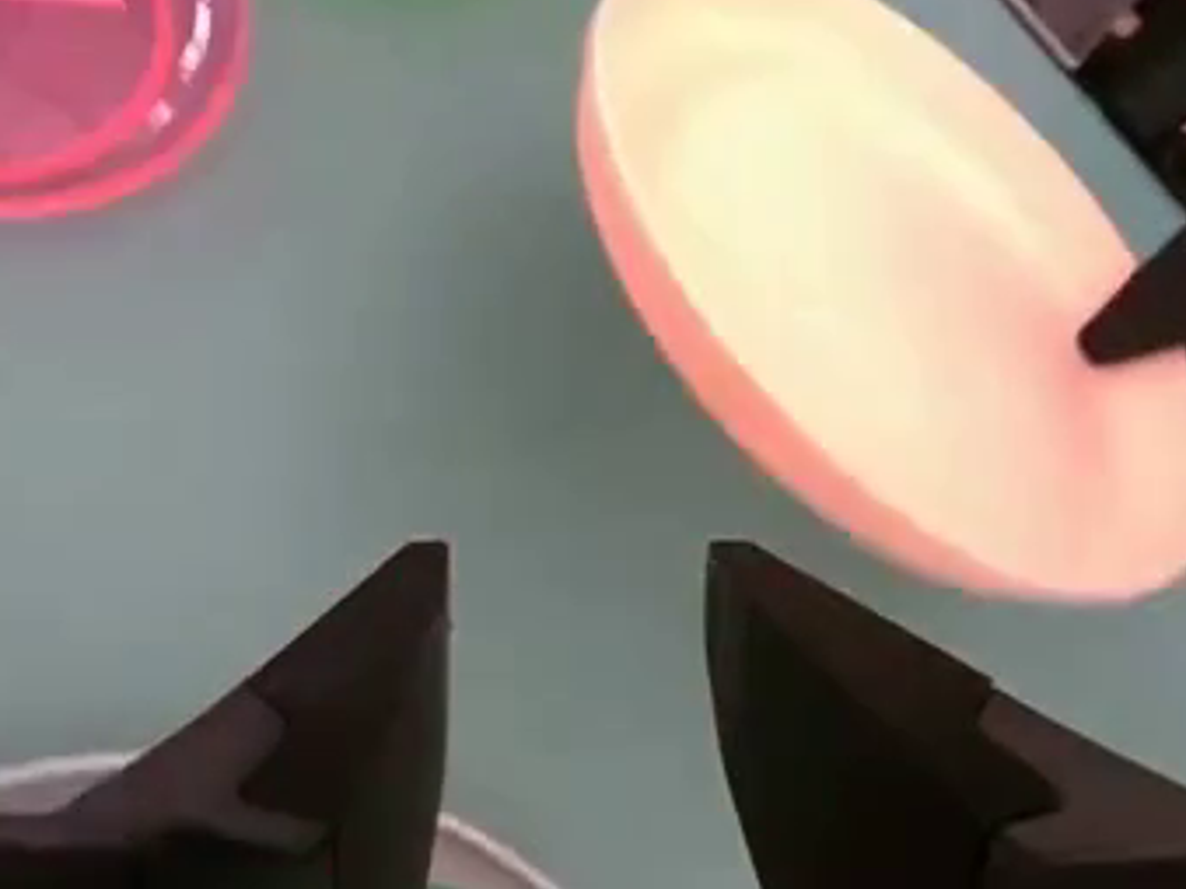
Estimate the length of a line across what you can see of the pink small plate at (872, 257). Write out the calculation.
Physical span ≈ 18.6 cm
Opposite edges: (602, 2), (1176, 576)
Span in pixels = √((1176 − 602)² + (576 − 2)²) = 812 px
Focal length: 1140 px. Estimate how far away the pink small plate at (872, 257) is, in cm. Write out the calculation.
Depth = focal length × physical span ÷ span in pixels = 1140 × 18.6 ÷ 812 = 26.1 cm
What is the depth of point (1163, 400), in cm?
29.7
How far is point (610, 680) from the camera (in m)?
0.28
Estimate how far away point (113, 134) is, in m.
0.27
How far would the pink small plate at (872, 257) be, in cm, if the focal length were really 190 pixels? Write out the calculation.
Depth = focal length × physical span ÷ span in pixels = 190 × 18.6 ÷ 812 = 4.4 cm
